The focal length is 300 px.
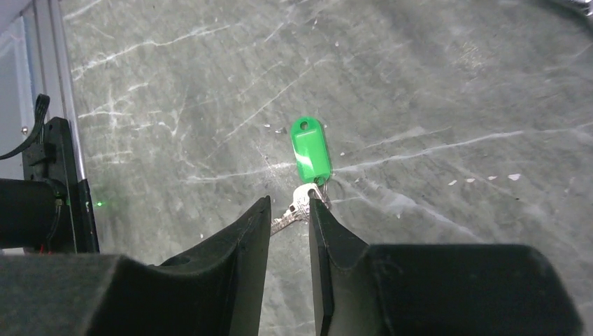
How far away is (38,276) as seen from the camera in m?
0.032

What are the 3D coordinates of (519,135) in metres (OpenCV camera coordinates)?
(0.117, -0.017, 0.161)

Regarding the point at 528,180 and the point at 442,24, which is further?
the point at 442,24

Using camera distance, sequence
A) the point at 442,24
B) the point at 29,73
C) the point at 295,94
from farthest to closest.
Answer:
1. the point at 29,73
2. the point at 295,94
3. the point at 442,24

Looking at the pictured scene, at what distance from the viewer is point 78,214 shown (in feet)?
0.951

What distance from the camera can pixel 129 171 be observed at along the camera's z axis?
27.8 cm

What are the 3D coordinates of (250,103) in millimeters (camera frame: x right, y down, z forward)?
(-40, -48, 234)

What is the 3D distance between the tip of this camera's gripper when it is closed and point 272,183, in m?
0.069

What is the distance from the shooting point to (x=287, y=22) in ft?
0.761

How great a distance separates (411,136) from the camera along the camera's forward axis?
183 millimetres

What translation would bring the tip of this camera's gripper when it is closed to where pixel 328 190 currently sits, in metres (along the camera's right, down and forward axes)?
(0.023, -0.003, 0.050)

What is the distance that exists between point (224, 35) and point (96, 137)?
0.173m

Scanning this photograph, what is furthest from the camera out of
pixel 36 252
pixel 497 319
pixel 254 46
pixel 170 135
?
pixel 36 252

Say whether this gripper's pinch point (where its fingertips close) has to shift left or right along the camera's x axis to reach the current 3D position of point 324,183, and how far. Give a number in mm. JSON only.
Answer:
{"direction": "right", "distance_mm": 20}

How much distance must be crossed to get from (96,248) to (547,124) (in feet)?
1.169

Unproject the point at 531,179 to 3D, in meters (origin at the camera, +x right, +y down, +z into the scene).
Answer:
(0.119, 0.007, 0.156)

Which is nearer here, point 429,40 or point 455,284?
point 455,284

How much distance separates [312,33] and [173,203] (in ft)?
0.571

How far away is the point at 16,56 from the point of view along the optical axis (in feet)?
1.275

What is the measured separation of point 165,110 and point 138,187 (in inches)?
2.88

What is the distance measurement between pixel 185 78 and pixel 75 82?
16.6cm

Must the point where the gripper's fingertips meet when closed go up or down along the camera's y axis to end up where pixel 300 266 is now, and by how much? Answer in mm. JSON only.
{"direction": "down", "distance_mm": 47}

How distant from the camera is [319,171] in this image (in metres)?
0.197

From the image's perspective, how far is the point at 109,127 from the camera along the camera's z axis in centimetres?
30.0

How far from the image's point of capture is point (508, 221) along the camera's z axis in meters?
0.157

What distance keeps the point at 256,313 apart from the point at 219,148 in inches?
6.34
